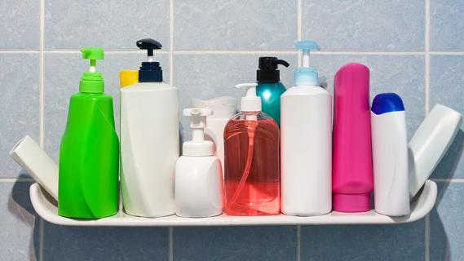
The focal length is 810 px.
the pink bottle located at (351,140) broader than 2 centimeters
(yes/no)
Yes
How much does the pink bottle located at (351,140) measure along its longest side (cm)?
19.4
Guess the length of the clear soap dispenser bottle located at (252,160). I need it in cm.
17.3
Tell me if the clear soap dispenser bottle located at (252,160) would slide into a 14 centimeters opening without touching the sides. (yes/no)
Yes
Quick check: width of the white bottle with blue cap located at (307,142) (cm)?
6.6
Longest side of the green shampoo bottle located at (89,149) — how long (cm)?
21.9
How long do you think the soap dispenser pump located at (149,139) is (cm)?
22.8
The white bottle with blue cap located at (307,142) — how long is it (cm)?
22.7
